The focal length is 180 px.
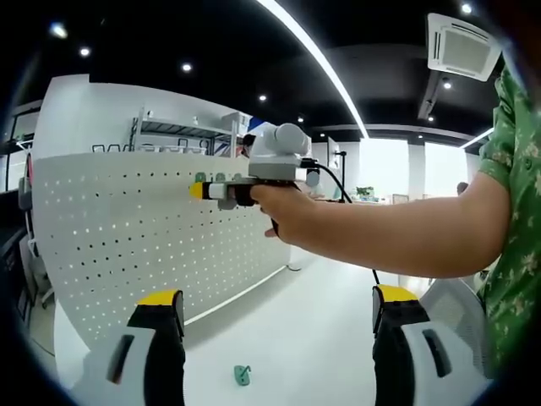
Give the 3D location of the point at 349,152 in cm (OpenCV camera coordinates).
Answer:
(243.2, -178.4, 526.7)

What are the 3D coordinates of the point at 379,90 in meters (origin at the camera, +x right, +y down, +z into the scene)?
(1.943, -2.185, 2.365)

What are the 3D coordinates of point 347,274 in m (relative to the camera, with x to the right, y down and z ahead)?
(0.268, 0.245, 0.584)

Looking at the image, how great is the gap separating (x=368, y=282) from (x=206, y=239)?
1.713 ft

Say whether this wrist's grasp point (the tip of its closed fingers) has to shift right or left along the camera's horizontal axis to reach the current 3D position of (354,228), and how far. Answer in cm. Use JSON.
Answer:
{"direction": "right", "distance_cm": 8.1}

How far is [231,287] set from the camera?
0.43 m

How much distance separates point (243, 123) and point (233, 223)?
9.545 feet

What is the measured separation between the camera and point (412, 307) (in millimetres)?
62

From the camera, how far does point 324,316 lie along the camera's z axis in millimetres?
376

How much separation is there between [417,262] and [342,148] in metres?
6.01

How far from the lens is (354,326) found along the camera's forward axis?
0.33m

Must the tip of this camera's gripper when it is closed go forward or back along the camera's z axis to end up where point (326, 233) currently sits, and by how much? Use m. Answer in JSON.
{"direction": "forward", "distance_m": 0.053}

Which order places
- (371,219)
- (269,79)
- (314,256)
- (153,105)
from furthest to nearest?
(269,79) → (153,105) → (314,256) → (371,219)

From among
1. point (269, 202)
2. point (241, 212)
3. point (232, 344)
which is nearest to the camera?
point (269, 202)

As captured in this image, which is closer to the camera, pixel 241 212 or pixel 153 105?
pixel 241 212

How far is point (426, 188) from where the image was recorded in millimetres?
3903

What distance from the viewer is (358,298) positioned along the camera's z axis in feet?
1.43

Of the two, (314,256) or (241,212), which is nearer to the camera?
(241,212)

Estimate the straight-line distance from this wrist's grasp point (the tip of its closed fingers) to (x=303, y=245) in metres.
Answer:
0.08

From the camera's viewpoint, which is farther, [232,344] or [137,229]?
[232,344]

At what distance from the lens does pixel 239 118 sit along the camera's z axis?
9.001 feet

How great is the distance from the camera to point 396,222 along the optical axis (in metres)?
0.14

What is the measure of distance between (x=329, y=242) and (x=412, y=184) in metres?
5.82

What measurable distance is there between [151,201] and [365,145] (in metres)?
5.97

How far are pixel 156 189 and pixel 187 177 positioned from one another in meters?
0.07

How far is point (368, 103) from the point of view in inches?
118.68

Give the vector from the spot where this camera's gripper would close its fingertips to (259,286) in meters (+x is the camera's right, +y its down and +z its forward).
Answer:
(-0.044, 0.194, 0.393)
